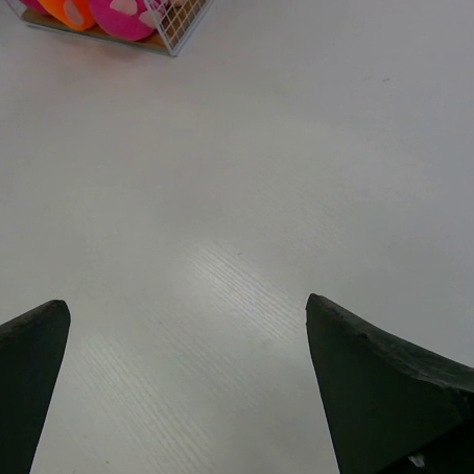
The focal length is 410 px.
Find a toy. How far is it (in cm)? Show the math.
Position in the image: (127, 20)
Edge pixels: (96, 20), (157, 20)
Span in pixels = 157 - 96 = 61 px
True span ~ 6.9 cm
Depth = focal length * true span / span in pixels = 410 * 6.9 / 61 = 46.4 cm
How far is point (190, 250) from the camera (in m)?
0.388
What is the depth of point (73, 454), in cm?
35.3
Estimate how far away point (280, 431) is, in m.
0.307
